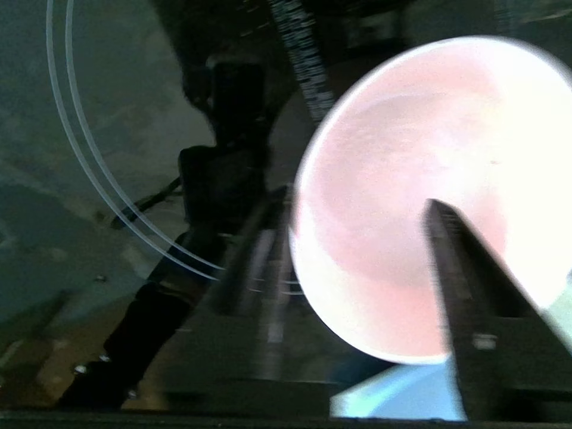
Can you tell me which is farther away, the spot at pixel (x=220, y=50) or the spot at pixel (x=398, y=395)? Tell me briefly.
Looks like the spot at pixel (x=398, y=395).
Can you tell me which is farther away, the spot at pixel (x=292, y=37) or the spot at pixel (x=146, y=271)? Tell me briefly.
Looks like the spot at pixel (x=146, y=271).
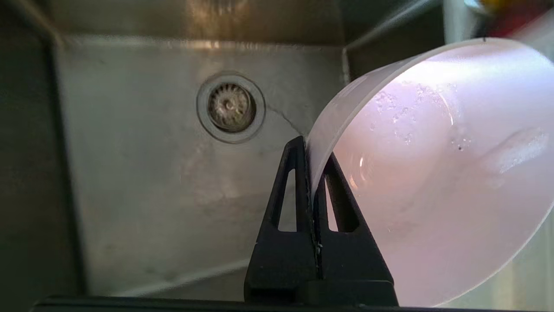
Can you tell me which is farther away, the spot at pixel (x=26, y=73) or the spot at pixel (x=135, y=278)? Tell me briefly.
Looks like the spot at pixel (x=135, y=278).
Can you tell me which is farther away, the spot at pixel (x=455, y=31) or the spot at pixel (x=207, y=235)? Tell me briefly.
Looks like the spot at pixel (x=207, y=235).
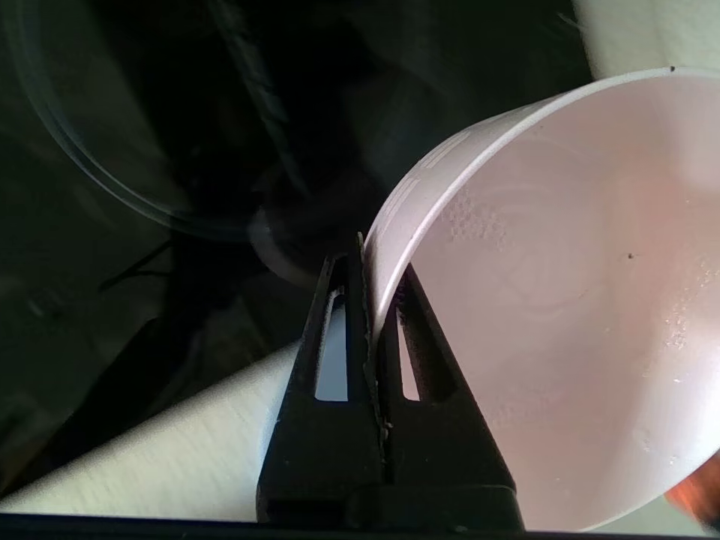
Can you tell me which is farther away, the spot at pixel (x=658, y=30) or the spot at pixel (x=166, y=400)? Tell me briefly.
Looks like the spot at pixel (x=658, y=30).
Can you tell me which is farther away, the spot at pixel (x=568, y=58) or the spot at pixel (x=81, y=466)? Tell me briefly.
Looks like the spot at pixel (x=568, y=58).
